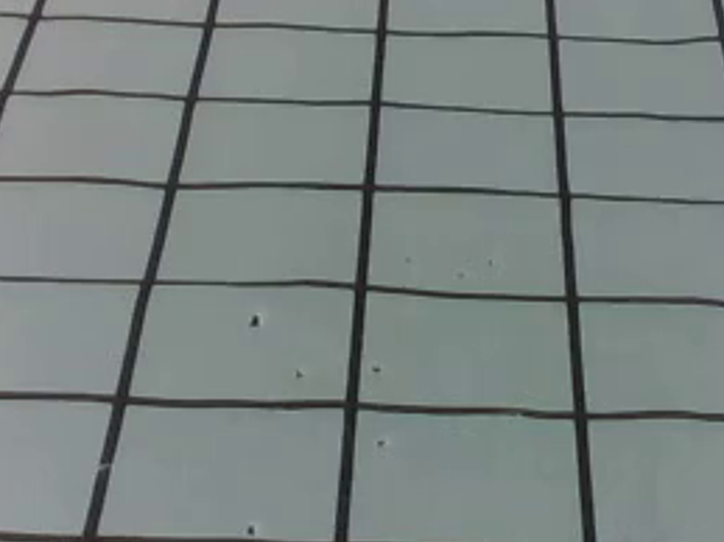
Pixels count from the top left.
What's the depth to the spot at <225, 101>?
Options: 44.6 centimeters | 97.1 centimeters
Answer:
44.6 centimeters
Distance of the spot at <135, 104> from camera < 100 centimeters?
Options: No | Yes
Answer:
Yes
Range to the spot at <426, 476>?
Options: 60.3 centimeters | 108.1 centimeters | 33.6 centimeters
Answer:
33.6 centimeters
